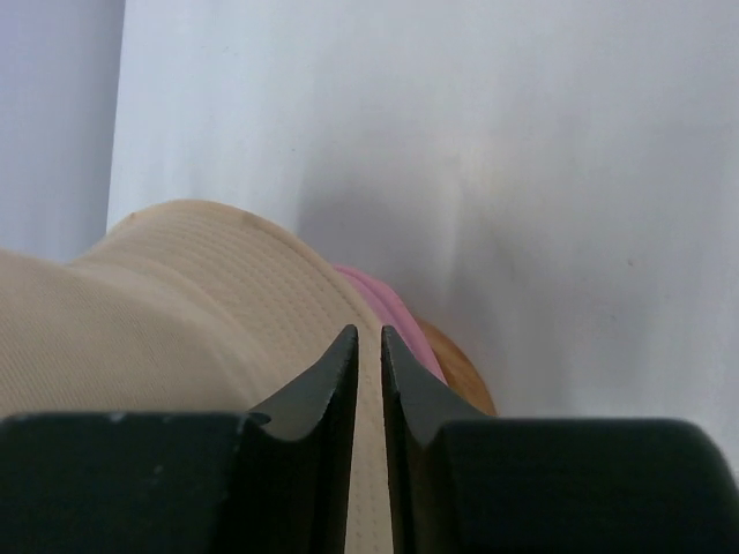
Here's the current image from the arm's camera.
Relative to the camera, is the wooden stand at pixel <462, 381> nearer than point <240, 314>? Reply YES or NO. NO.
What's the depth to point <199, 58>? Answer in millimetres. Roughly 486 mm from the viewpoint.
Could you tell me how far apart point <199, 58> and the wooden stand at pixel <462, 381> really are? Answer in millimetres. Straight line: 444 mm.
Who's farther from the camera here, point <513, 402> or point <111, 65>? Looks like point <111, 65>.
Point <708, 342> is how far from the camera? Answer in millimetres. Depth: 181 mm.
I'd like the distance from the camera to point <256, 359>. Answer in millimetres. Around 159 mm.
